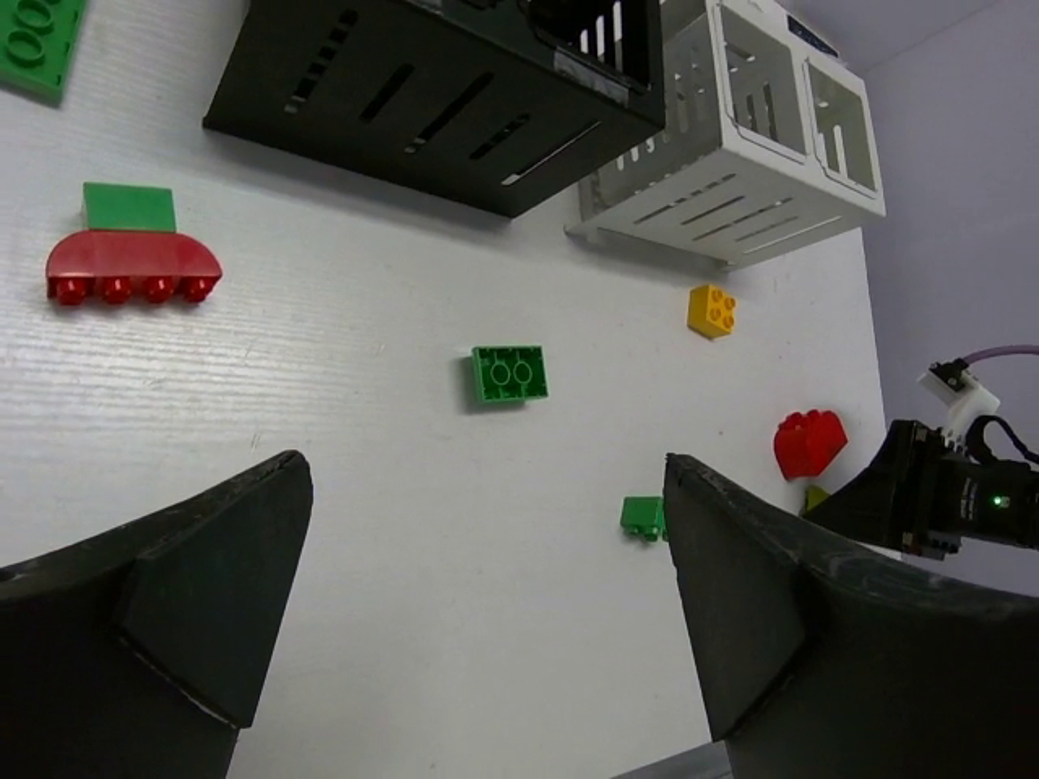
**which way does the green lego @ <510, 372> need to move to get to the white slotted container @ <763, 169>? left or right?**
right

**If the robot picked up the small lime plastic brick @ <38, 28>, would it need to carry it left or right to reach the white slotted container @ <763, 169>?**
right

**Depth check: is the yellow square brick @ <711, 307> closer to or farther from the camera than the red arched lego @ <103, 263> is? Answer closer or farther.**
farther

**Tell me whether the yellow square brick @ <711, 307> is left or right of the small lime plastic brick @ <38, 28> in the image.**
right

